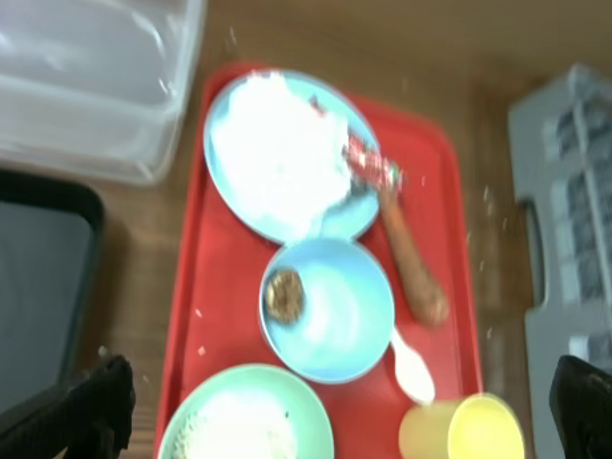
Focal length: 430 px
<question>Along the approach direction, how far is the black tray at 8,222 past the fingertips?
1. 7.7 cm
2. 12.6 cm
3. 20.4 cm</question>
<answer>3</answer>
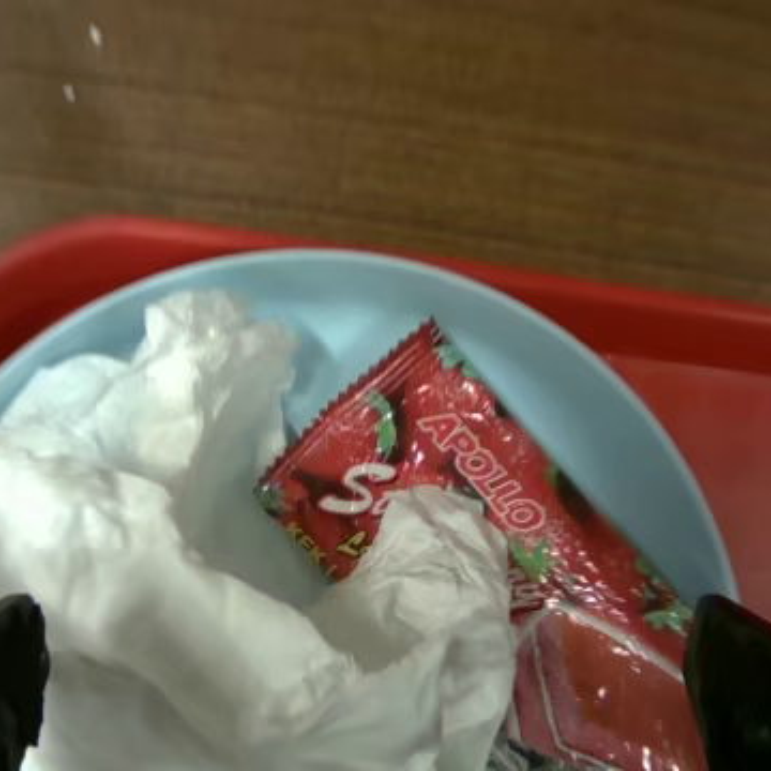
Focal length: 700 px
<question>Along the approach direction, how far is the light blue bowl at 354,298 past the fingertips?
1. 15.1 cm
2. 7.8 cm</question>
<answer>2</answer>
